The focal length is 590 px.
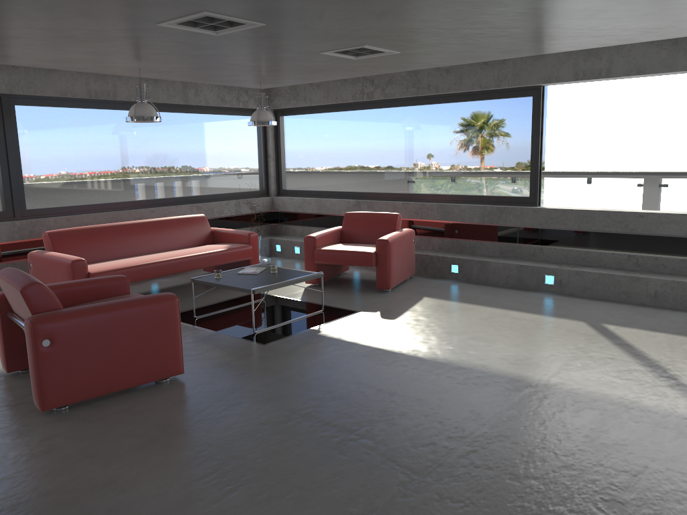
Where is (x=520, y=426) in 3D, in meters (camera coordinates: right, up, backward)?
(1.09, -1.04, -3.67)

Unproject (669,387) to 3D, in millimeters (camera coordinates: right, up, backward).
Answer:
(2305, -923, -4209)

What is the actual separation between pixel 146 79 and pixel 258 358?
5.14 metres

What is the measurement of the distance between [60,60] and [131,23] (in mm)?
1953

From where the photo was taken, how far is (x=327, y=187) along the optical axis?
9.83 m

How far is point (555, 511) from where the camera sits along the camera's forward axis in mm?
2802

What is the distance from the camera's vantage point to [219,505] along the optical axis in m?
2.90

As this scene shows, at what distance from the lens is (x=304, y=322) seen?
19.8ft

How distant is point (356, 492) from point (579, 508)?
1066 mm

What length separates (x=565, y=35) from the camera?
16.8 feet

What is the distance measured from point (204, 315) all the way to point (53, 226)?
2.65m

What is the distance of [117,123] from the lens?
27.0 feet

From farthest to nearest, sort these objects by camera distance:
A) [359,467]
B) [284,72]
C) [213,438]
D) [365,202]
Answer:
[365,202]
[284,72]
[213,438]
[359,467]

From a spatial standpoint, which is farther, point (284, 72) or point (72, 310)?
point (284, 72)

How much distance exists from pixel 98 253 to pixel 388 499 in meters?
5.35

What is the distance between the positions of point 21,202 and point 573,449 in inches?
267

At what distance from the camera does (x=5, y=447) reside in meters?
3.54

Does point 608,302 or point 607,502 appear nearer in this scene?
point 607,502

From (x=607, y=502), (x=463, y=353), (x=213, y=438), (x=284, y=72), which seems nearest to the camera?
(x=607, y=502)

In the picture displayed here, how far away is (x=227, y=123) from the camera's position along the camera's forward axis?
9.69 meters

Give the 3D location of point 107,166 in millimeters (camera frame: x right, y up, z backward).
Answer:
(-3243, 1247, -8158)

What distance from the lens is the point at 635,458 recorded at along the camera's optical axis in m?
3.26

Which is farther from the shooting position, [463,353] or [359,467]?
[463,353]
